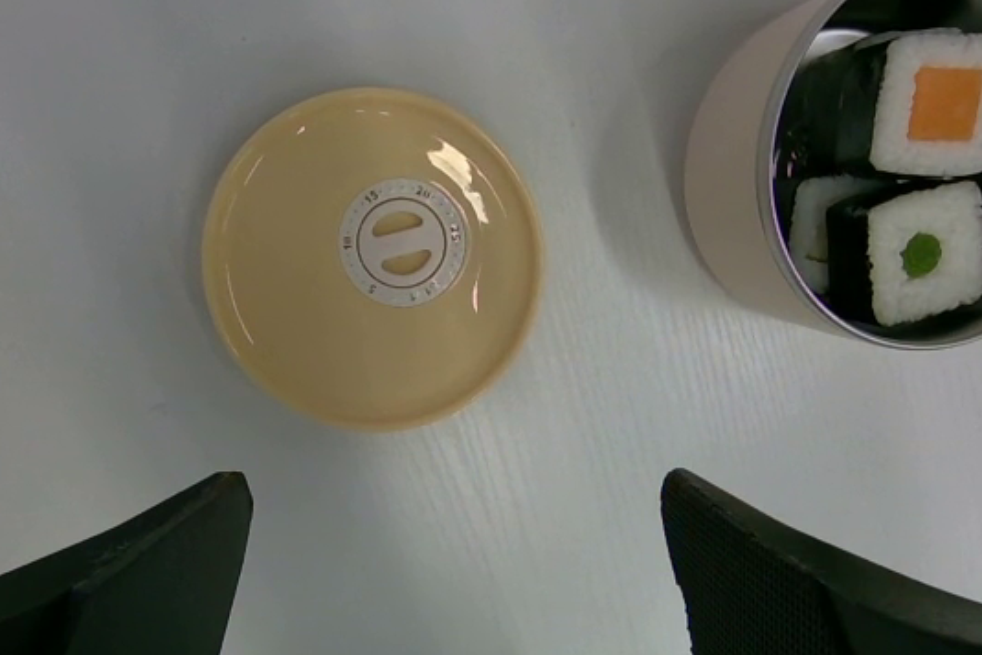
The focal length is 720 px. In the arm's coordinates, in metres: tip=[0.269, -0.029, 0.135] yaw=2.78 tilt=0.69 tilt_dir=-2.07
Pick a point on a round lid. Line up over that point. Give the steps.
Round lid: pixel (371, 235)
Going straight down, the gripper lands at: (419, 394)
Offset right in the picture ≈ -0.016 m
Offset up in the picture ≈ 0.056 m
Picture right, in the arm's axes = (cos(yaw), sin(yaw)) = (cos(2.78), sin(2.78)) = (-0.935, 0.354)
Picture up, in the arm's axes = (-sin(yaw), cos(yaw)) = (-0.354, -0.935)
Move = offset right × picture right + offset up × picture up = -0.016 × (-0.935, 0.354) + 0.056 × (-0.354, -0.935) = (-0.005, -0.058) m
Goal = tip + move = (0.269, -0.029) + (-0.005, -0.058) = (0.264, -0.087) m
Length of the move = √((-0.005)² + (-0.058)²) = 0.058 m
Lined up already (within 0.02 m)? 0.058 ≥ 0.02, so no
